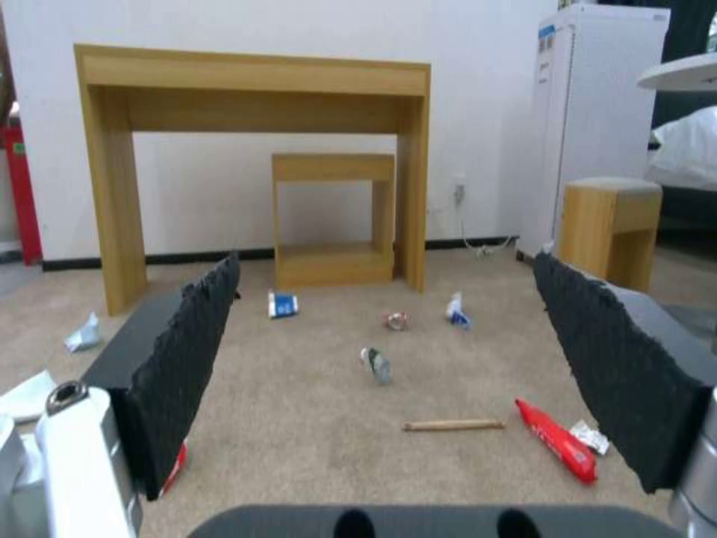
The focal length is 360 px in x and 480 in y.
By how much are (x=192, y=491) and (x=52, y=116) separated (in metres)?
1.847

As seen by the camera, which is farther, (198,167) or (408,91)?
(198,167)

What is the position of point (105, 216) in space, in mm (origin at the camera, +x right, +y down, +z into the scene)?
(-982, -152, 1382)

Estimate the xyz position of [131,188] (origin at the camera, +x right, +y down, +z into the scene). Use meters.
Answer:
(-1.037, -0.273, 1.624)

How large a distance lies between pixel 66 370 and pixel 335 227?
138.7cm

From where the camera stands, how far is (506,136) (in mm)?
2324

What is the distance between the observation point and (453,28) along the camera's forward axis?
2.143 meters

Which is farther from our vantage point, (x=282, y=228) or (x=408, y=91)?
(x=282, y=228)

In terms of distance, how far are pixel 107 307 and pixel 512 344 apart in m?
1.616

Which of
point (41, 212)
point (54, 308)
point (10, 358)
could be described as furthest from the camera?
point (41, 212)

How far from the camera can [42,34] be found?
173.1 centimetres

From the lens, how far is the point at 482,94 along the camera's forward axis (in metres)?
2.248

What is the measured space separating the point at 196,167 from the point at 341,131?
0.829 metres

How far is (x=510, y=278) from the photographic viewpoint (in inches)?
73.88

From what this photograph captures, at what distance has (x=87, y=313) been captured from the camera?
56.92 inches

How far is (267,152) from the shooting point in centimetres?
204.6

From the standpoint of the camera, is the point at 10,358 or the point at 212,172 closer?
the point at 10,358

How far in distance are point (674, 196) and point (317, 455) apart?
3136mm

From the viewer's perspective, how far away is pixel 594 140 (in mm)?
1803

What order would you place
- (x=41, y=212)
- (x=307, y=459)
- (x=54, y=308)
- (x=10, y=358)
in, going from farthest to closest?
(x=41, y=212), (x=54, y=308), (x=10, y=358), (x=307, y=459)

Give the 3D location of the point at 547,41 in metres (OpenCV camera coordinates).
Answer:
(0.983, -0.884, 1.840)

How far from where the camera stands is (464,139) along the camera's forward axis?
2.275 meters

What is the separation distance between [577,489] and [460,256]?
152.0cm
